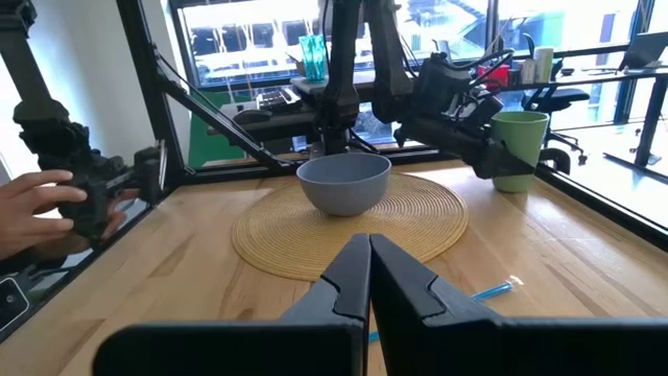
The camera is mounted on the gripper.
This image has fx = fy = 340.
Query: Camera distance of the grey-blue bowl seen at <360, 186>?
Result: 46.4 cm.
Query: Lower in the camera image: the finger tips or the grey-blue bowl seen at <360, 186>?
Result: The finger tips.
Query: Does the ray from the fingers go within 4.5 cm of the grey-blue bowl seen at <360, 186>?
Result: No.
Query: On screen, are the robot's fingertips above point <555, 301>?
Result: Yes.
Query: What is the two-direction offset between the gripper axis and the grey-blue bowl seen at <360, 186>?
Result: Right by 1.6 cm, down by 10.4 cm.
